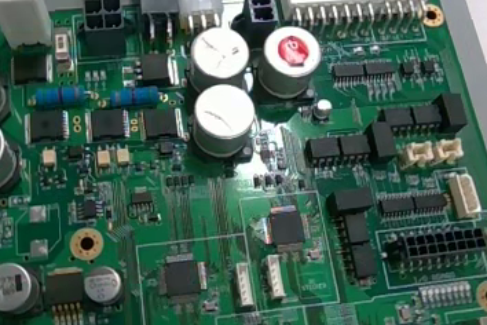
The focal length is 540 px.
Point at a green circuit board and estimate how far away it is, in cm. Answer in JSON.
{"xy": [274, 282], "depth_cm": 15.6}
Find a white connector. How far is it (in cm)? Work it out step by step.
Position in the image: (464, 197)
Endpoints: (458, 173), (470, 217)
Size in the image = √((470 − 458)² + (217 − 173)²) = 46 px
Real size ≈ 1.4 cm
Depth = focal length × real size ÷ size in the image = 540 × 1.4 ÷ 46 = 16.4 cm
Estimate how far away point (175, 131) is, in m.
0.169
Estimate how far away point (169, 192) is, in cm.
16.4
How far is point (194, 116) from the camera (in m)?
0.158
